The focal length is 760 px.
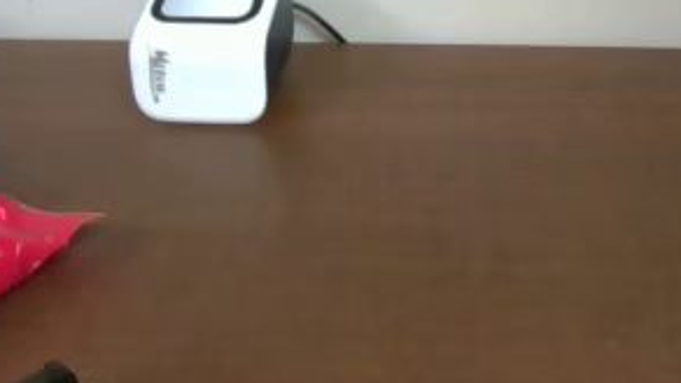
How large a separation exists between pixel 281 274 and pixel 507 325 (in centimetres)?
11.5

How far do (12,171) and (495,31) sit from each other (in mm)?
367

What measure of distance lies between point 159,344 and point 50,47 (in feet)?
1.262

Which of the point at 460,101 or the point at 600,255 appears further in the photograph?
the point at 460,101

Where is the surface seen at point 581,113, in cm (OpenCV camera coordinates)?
(16.8, -5.4, 50.8)

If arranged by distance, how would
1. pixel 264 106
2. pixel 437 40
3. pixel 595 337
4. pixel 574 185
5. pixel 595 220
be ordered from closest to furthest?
1. pixel 595 337
2. pixel 595 220
3. pixel 574 185
4. pixel 264 106
5. pixel 437 40

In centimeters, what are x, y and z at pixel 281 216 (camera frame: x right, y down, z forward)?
(-3.1, 1.3, 43.0)

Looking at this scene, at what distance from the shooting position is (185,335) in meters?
0.358

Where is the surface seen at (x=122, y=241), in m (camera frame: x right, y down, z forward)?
(-0.112, 0.025, 0.420)

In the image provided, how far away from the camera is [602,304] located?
0.349 meters

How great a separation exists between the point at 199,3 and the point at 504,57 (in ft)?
0.776

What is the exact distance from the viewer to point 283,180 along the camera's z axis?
0.460 metres

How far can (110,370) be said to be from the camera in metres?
0.343

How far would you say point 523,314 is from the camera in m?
0.350

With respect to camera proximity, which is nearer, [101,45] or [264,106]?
[264,106]

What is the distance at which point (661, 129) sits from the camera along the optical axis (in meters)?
0.482

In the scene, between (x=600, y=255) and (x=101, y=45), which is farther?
(x=101, y=45)

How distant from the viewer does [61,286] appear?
15.51 inches

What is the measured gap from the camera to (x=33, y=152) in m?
0.506

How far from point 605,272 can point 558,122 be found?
156mm

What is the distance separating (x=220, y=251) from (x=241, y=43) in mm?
150

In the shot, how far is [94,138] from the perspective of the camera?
0.516m

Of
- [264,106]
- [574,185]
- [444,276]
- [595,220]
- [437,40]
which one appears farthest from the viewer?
[437,40]
